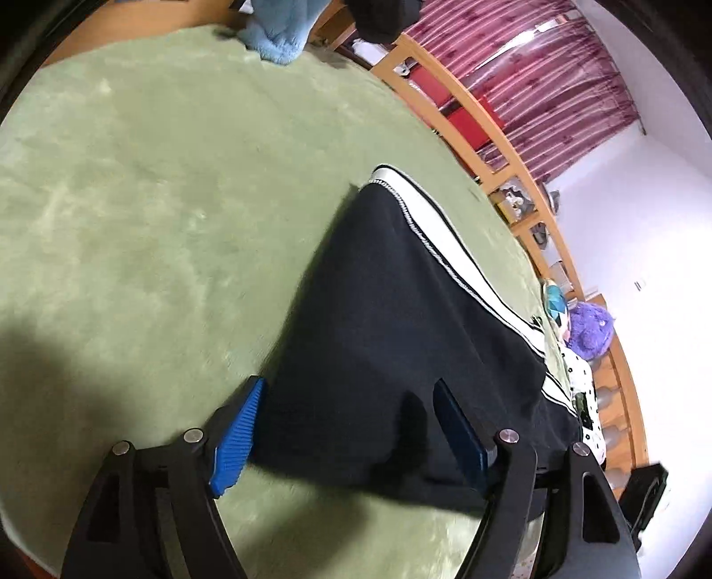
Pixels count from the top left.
Which of the point at x=442, y=119 and the point at x=303, y=300 is at the front, depth-wise?
Answer: point at x=303, y=300
What's the 3D distance the point at x=550, y=213 to the point at x=303, y=300, in cm? Number only.
Answer: 134.3
Not the pixel distance, the real one: how far is the point at x=265, y=221 from the point at x=494, y=456, in cm? Number only.
Answer: 14.3
Which has the larger depth value, the point at x=567, y=357 or the point at x=163, y=289?
Answer: point at x=567, y=357
depth from camera for the point at x=265, y=221
[cm] Number only.
Answer: 13.4
